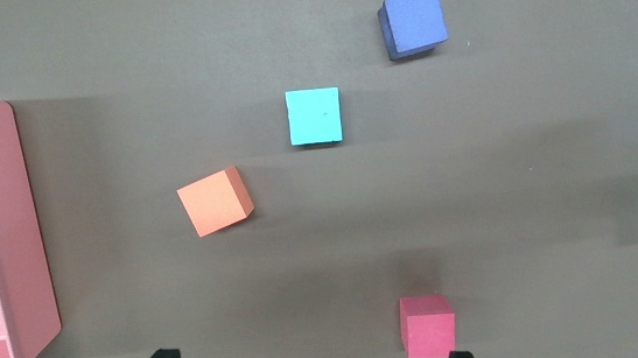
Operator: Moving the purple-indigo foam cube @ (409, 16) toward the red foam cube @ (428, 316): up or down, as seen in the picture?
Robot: Down.
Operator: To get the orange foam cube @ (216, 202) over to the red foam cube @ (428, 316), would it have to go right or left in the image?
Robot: Right.
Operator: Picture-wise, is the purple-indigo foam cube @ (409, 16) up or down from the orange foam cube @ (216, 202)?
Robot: Up.
